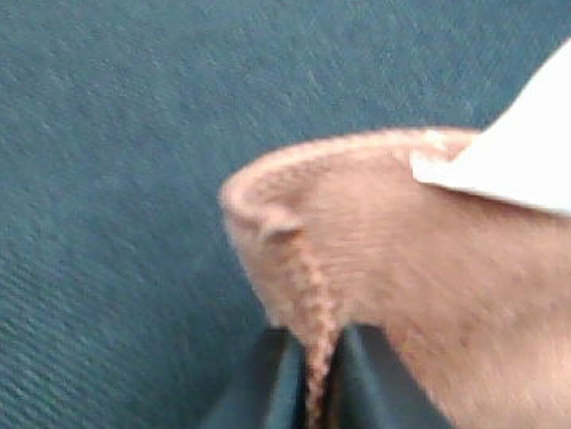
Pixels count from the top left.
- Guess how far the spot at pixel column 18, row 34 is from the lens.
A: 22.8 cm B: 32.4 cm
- A
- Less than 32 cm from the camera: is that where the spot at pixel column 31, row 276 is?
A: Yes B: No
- A
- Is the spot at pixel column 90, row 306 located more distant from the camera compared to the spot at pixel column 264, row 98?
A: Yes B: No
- B
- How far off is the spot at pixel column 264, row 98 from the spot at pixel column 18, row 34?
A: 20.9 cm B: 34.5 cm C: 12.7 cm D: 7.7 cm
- D
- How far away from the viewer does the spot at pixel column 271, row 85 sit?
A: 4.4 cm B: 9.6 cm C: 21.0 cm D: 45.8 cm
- C
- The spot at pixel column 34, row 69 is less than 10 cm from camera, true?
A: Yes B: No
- B
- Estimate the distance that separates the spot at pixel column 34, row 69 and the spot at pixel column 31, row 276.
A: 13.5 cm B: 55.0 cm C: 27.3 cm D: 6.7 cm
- D
